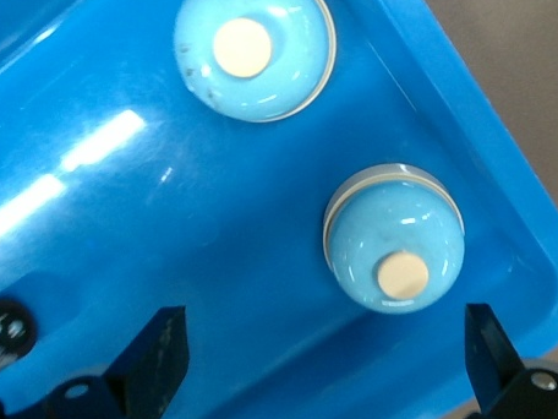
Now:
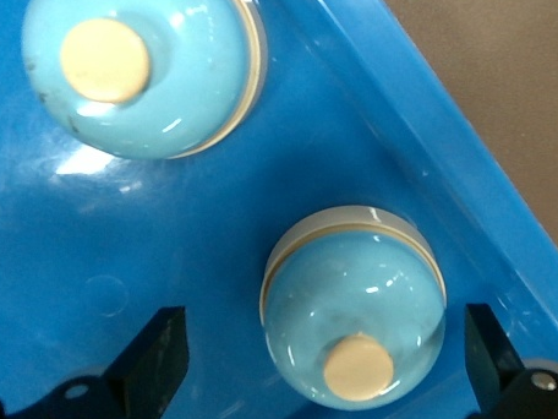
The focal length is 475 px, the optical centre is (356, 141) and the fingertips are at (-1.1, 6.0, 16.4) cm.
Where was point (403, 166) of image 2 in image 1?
[436, 134]
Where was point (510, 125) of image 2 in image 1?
[516, 106]
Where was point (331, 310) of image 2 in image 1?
[382, 234]
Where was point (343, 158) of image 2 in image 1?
[389, 127]
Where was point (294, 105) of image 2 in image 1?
[354, 85]
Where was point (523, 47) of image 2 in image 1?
[527, 46]
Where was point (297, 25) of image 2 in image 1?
[363, 26]
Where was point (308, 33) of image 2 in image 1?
[371, 33]
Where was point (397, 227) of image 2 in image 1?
[428, 179]
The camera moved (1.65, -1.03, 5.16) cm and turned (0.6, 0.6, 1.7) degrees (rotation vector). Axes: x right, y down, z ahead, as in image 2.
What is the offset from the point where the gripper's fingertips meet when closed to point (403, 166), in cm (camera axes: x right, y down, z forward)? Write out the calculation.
Match in image 1: (436, 134)
Lens distortion: small
With the camera's turn undone = (436, 134) rotated by (-0.6, -0.6, -1.7) degrees = (431, 137)
Shift in y = 137 - 166 = -29 px
Pixels from centre = 137 - 141 = -4 px
Depth = (focal length · move down - pixels from centre · move ahead) / shift = (475 · (-1.03) - (-4) · 5.16) / (-29) = (-489.25 - (-20.64)) / (-29) = -468.61 / (-29) = 16.2 cm
Right of the camera = (x - centre x) · depth / focal length = (403 - 356) · 16.2 / 475 = 1.6 cm
Down from the camera = (y - centre y) · depth / focal length = (166 - 141) · 16.2 / 475 = 0.9 cm
Offset = (right, down, depth) - fingertips = (1.6, 0.9, 16.2) - (-1.1, 6.0, 16.4) = (2.7, -5.1, -0.2) cm
If I closed now, would that point be between the fingertips? no
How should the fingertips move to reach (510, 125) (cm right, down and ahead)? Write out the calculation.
Match in image 1: (516, 106)
Lens distortion: small
With the camera's turn undone = (516, 106) rotated by (-0.6, -0.6, -1.7) degrees = (509, 106)
Shift in y = 106 - 125 = -19 px
Pixels from centre = 106 - 141 = -35 px
Depth = (focal length · move down - pixels from centre · move ahead) / shift = (475 · (-1.03) - (-35) · 5.16) / (-19) = (-489.25 - (-180.6)) / (-19) = -308.65 / (-19) = 16.2 cm
Right of the camera = (x - centre x) · depth / focal length = (510 - 356) · 16.2 / 475 = 5.3 cm
Down from the camera = (y - centre y) · depth / focal length = (125 - 141) · 16.2 / 475 = -0.5 cm
Offset = (right, down, depth) - fingertips = (5.3, -0.5, 16.2) - (-1.1, 6.0, 16.4) = (6.4, -6.5, -0.2) cm
If I closed now, would that point be between the fingertips? no
